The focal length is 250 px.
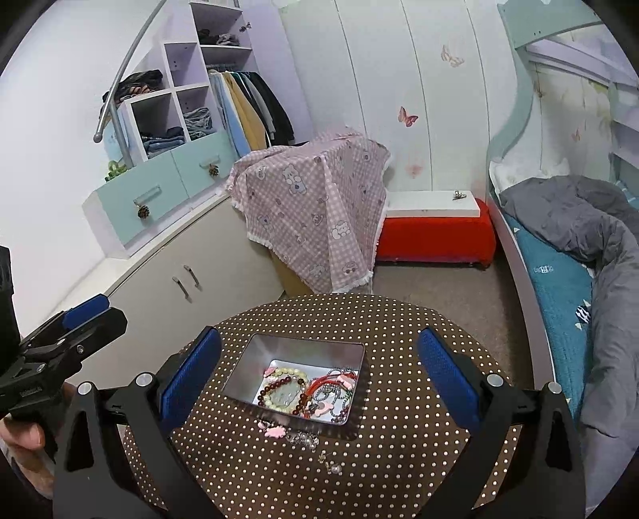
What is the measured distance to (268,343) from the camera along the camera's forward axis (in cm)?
29.6

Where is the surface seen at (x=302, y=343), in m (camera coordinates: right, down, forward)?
(-0.018, 0.096, 0.274)

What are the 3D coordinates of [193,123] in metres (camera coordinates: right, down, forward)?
(-0.599, -0.659, 0.943)

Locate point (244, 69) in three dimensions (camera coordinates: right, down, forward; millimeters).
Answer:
(-495, -1286, 1239)

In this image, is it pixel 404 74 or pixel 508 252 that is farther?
pixel 404 74

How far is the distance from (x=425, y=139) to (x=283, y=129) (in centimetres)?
86.8

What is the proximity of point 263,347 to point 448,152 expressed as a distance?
59.04 inches

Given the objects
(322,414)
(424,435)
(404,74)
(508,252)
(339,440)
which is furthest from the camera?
(404,74)

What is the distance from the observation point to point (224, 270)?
103.1 centimetres

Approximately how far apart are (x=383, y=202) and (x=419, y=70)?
855 mm

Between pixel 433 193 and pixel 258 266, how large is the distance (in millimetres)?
1131

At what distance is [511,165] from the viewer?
1.049 metres

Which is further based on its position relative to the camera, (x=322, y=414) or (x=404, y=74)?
(x=404, y=74)

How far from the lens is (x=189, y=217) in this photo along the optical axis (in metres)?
0.883

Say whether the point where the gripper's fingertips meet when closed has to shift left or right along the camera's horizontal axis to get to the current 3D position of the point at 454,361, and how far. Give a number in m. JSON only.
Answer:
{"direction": "right", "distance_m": 0.051}

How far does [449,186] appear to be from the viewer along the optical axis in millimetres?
1371

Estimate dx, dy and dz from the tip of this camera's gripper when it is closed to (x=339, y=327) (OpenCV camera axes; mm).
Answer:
(30, 63, 226)

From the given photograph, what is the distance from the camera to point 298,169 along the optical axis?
92.3 cm

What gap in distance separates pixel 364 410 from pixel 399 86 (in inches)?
60.49

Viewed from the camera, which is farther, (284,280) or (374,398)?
(284,280)

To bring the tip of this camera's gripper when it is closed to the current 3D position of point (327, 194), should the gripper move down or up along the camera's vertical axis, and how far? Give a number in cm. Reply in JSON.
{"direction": "up", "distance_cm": 28.3}

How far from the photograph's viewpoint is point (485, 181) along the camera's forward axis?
4.081 feet

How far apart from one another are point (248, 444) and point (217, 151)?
1.178 m

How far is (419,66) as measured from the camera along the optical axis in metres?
0.996

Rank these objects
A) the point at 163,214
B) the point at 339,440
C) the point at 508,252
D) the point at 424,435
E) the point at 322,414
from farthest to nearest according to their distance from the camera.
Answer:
the point at 508,252
the point at 163,214
the point at 322,414
the point at 339,440
the point at 424,435

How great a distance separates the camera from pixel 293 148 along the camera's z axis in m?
1.211

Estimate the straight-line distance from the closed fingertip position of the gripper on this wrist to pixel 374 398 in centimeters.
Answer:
18.4
